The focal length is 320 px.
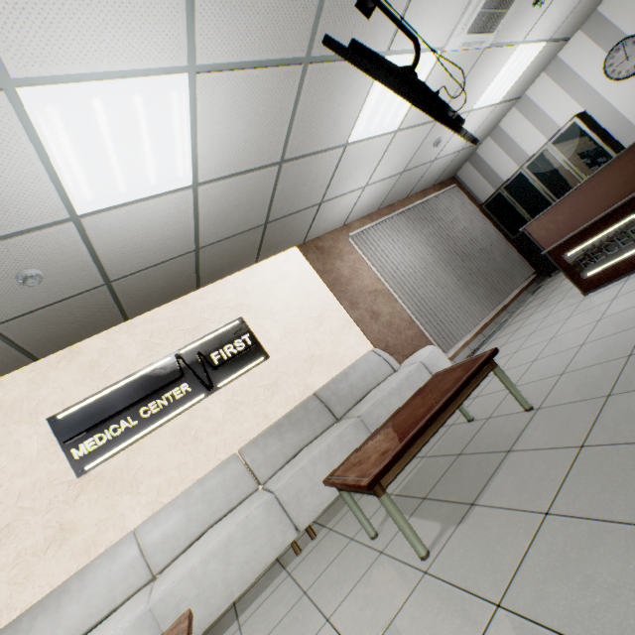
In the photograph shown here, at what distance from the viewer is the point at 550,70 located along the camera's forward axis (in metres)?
5.88

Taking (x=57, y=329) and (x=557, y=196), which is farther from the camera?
(x=557, y=196)

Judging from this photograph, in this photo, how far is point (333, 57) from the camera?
2740mm

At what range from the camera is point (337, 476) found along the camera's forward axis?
2.33 meters

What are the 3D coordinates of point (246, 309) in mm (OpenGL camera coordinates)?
(-1070, 127, -4789)

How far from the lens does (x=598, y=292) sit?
3.95 metres

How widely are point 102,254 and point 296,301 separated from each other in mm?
2741

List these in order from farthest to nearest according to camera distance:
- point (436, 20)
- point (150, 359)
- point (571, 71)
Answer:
point (571, 71) > point (150, 359) > point (436, 20)

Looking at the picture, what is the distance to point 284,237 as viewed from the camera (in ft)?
16.3

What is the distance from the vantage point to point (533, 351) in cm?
363

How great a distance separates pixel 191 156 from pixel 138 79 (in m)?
0.73

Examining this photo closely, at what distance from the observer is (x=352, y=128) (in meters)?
3.76

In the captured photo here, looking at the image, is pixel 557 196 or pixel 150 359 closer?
pixel 150 359

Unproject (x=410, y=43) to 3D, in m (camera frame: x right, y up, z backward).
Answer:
(0.92, 2.73, -3.16)

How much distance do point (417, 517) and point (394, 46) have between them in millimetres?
4107

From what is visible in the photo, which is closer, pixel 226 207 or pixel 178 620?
pixel 178 620

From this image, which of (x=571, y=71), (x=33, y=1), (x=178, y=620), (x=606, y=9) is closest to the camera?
(x=33, y=1)

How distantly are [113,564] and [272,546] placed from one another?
1555mm

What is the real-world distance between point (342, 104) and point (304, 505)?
160 inches

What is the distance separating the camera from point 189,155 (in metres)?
2.64

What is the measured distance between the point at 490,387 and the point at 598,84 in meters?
5.99

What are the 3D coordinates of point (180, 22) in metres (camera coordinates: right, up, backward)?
(-0.80, 1.72, -1.85)

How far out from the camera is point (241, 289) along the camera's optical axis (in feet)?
16.1
